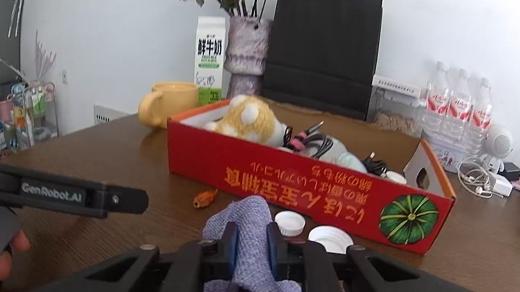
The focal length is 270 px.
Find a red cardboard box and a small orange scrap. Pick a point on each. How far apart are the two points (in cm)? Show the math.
Red cardboard box: at (306, 189), depth ≈ 26.8 cm
Small orange scrap: at (206, 198), depth ≈ 28.5 cm
Offset across the image ≈ 10.4 cm
Depth offset = 28.5 - 26.8 = 1.7 cm
Distance = √(offset across the image² + depth offset²) = √(10.4² + 1.7²) = 10.5 cm
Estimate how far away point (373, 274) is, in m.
0.068
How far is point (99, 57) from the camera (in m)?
1.102
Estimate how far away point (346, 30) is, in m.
0.517
